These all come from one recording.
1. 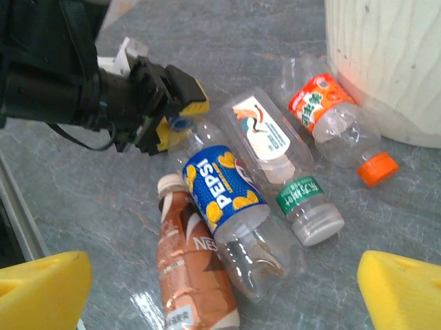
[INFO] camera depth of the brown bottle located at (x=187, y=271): 21.2 centimetres
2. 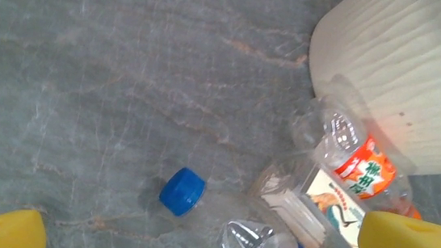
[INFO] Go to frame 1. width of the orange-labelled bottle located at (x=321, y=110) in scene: 4.8 centimetres
